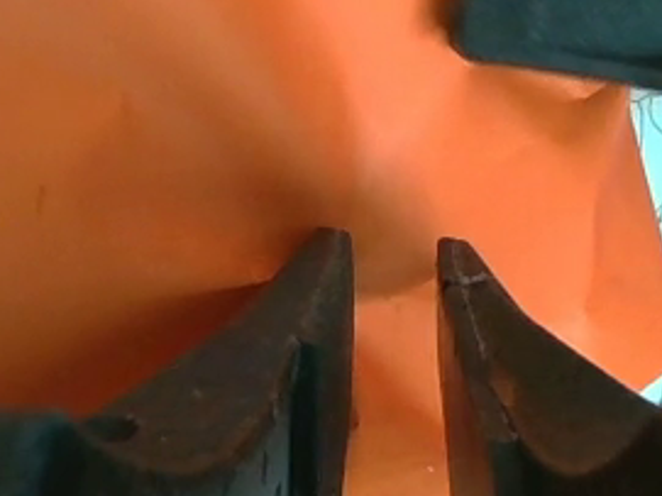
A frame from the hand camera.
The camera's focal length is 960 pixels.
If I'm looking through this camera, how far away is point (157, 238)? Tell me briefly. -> Somewhere near 13.6 cm.
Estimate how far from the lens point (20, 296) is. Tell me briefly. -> 13.0 cm, roughly.
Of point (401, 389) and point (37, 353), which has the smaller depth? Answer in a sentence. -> Point (37, 353) is closer.
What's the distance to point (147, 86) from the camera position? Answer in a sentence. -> I'd say 12.8 cm.
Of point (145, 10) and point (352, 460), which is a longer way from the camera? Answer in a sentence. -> I'd go with point (352, 460).
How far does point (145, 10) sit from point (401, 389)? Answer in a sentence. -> My estimate is 7.9 cm.
